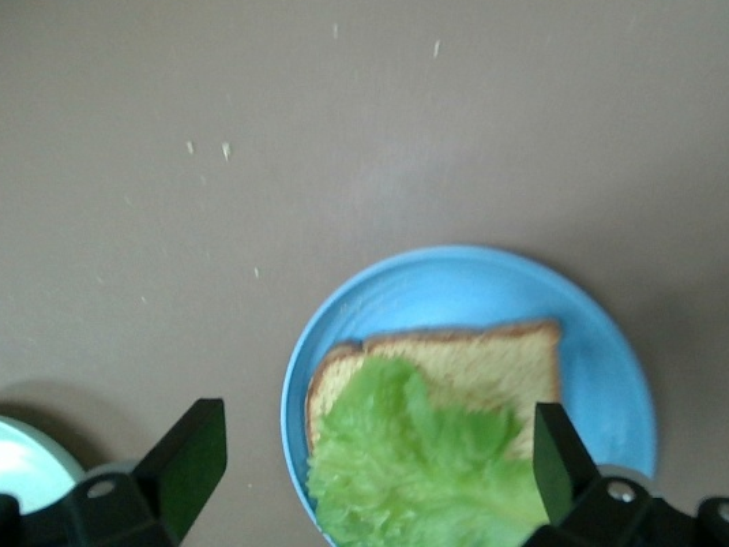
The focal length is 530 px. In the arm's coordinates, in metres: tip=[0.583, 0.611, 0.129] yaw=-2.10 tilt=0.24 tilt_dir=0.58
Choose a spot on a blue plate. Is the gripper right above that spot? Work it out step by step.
Blue plate: at (436, 287)
Where the gripper would land: (442, 338)
Offset right in the image ≈ -0.005 m
Offset up in the image ≈ 0.024 m
Image right, in the arm's axes = (cos(yaw), sin(yaw)) = (cos(-2.10), sin(-2.10)) = (-0.505, -0.863)
Image up, in the arm's axes = (-sin(yaw), cos(yaw)) = (0.863, -0.505)
Move = offset right * image right + offset up * image up = -0.005 * (-0.505, -0.863) + 0.024 * (0.863, -0.505) = (0.023, -0.008) m
New position = tip + move = (0.583, 0.611) + (0.023, -0.008) = (0.606, 0.603) m
Length of the move = sqrt(0.023^2 + (-0.008)^2) = 0.024 m
Lined up (within 0.02 m)? 0.024 >= 0.02, so no
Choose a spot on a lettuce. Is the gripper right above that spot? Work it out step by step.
Lettuce: at (409, 472)
Where the gripper would land: (442, 338)
Offset right in the image ≈ -0.013 m
Offset up in the image ≈ -0.062 m
Image right, in the arm's axes = (cos(yaw), sin(yaw)) = (cos(-2.10), sin(-2.10)) = (-0.505, -0.863)
Image up, in the arm's axes = (-sin(yaw), cos(yaw)) = (0.863, -0.505)
Move = offset right * image right + offset up * image up = -0.013 * (-0.505, -0.863) + (-0.062) * (0.863, -0.505) = (-0.047, 0.043) m
New position = tip + move = (0.583, 0.611) + (-0.047, 0.043) = (0.536, 0.654) m
Length of the move = sqrt((-0.047)^2 + 0.043^2) = 0.064 m
Lined up (within 0.02 m)? 0.064 >= 0.02, so no
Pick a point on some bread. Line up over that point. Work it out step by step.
Bread: at (478, 368)
Where the gripper would land: (442, 338)
Offset right in the image ≈ 0.018 m
Offset up in the image ≈ -0.015 m
Image right, in the arm's axes = (cos(yaw), sin(yaw)) = (cos(-2.10), sin(-2.10)) = (-0.505, -0.863)
Image up, in the arm's axes = (-sin(yaw), cos(yaw)) = (0.863, -0.505)
Move = offset right * image right + offset up * image up = 0.018 * (-0.505, -0.863) + (-0.015) * (0.863, -0.505) = (-0.022, -0.008) m
New position = tip + move = (0.583, 0.611) + (-0.022, -0.008) = (0.561, 0.603) m
Length of the move = sqrt((-0.022)^2 + (-0.008)^2) = 0.023 m
Already lined up (within 0.02 m)? 0.023 >= 0.02, so no
